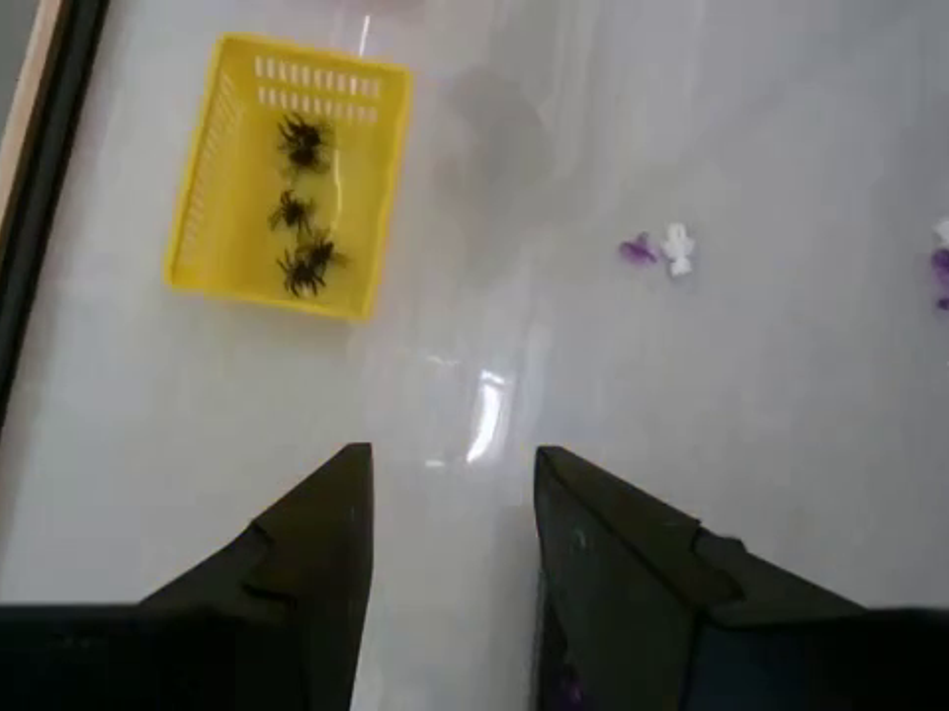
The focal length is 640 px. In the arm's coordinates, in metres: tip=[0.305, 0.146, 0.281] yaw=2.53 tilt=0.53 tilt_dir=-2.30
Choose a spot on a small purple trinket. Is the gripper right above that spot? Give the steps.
Small purple trinket: pixel (637, 253)
Going straight down, the gripper lands at: (388, 476)
Error right in the image ≈ 0.166 m
Error up in the image ≈ 0.145 m
Image right, in the arm's axes = (cos(yaw), sin(yaw)) = (cos(2.53), sin(2.53)) = (-0.819, 0.574)
Image up, in the arm's axes = (-sin(yaw), cos(yaw)) = (-0.574, -0.819)
Move = error right · image right + error up · image up = 0.166 · (-0.819, 0.574) + 0.145 · (-0.574, -0.819) = (-0.219, -0.023) m
Target = tip + move = (0.305, 0.146) + (-0.219, -0.023) = (0.086, 0.123) m
Distance to move = √((-0.219)² + (-0.023)²) = 0.220 m
Lined up (within 0.02 m)? 0.220 ≥ 0.02, so no
